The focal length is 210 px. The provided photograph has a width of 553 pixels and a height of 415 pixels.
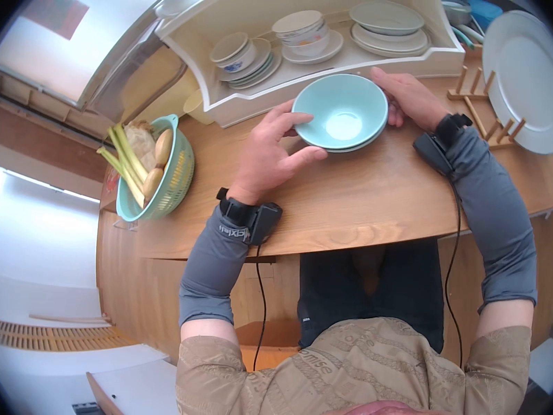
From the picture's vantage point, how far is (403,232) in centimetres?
27.0

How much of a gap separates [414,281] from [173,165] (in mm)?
627

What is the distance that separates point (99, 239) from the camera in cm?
280.8

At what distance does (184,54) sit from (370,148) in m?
0.445

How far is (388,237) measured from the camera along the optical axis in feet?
0.907

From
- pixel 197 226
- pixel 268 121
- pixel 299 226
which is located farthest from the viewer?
pixel 197 226

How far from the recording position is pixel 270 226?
32.3 centimetres

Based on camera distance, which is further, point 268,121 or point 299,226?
point 299,226

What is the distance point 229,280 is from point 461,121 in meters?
0.449

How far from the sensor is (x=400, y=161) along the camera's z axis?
0.943 feet

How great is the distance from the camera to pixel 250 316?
120.6 centimetres

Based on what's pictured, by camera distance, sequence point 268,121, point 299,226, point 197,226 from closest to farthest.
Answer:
point 268,121 < point 299,226 < point 197,226

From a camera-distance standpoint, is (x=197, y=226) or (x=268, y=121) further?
(x=197, y=226)

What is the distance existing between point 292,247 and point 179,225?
0.296 m

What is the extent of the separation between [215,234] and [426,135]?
1.176ft

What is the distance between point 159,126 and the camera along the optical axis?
0.450 metres

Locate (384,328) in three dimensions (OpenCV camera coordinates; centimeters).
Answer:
(21.9, 24.2, 33.6)

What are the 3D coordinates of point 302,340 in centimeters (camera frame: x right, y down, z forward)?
(7.0, 36.6, 50.0)

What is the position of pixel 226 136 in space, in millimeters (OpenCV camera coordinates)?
(-118, -169, 473)

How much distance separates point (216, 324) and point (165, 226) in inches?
12.63

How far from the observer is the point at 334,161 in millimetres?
334

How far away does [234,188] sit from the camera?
0.314 metres
